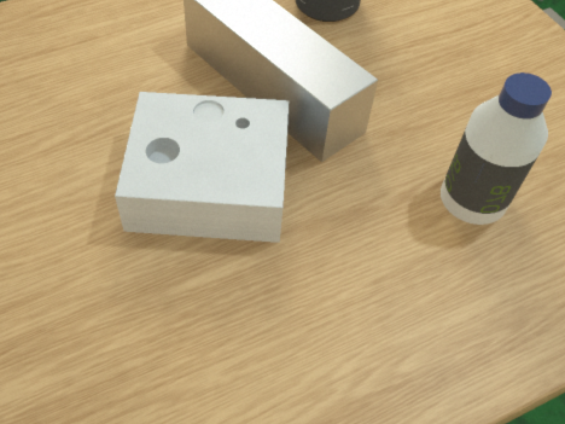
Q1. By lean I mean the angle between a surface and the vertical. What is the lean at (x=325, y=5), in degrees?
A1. 0

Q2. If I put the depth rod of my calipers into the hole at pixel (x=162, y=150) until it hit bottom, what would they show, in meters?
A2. 0.014

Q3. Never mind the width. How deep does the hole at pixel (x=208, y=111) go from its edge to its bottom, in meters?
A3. 0.003

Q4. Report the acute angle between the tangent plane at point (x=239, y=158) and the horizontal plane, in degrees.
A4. 0

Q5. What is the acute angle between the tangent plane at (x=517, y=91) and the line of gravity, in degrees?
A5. 89

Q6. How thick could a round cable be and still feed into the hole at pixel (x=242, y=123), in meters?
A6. 0.012

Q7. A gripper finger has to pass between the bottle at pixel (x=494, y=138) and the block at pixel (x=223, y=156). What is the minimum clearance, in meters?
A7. 0.128

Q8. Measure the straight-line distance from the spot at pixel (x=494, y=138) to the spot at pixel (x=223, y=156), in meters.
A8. 0.192

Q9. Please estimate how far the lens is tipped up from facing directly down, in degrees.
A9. 35

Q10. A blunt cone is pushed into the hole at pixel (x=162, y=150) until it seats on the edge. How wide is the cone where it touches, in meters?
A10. 0.026

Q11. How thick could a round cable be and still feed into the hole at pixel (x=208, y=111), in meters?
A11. 0.025

